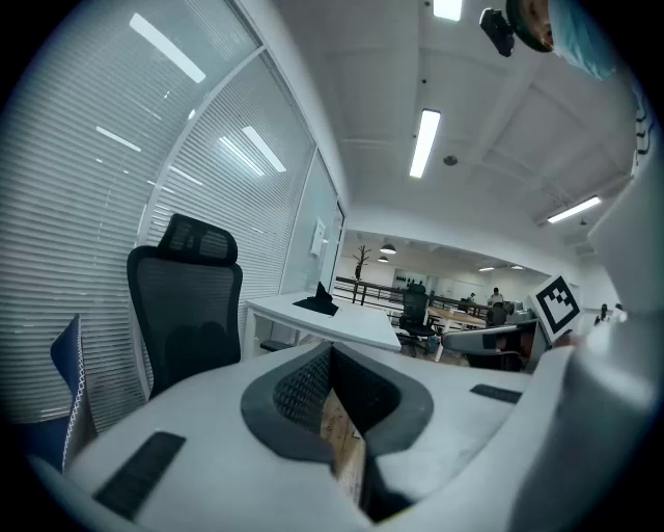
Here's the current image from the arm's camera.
Question: What's the depth of the point at <444, 243> in this frame? Measure in millimetres. A rough figure will do. Use a full sentence.
Answer: The point at <444, 243> lies at roughly 2964 millimeters from the camera.

Question: Depth to the point at <208, 335>, please. Measure in millimetres. A rough figure will do. Use a full sentence.
Answer: The point at <208, 335> has a depth from the camera of 542 millimeters.

Question: i need the depth for the point at <210, 190>
Measure in millimetres. A rough figure will do. Use a full sentence.
Answer: The point at <210, 190> sits 606 millimeters from the camera.

Question: Which is at a greater distance from the camera, the point at <444, 198> or the point at <266, 204>? Use a full sentence.
Answer: Ranking the point at <444, 198> and the point at <266, 204> by depth, the farther comes out as the point at <444, 198>.

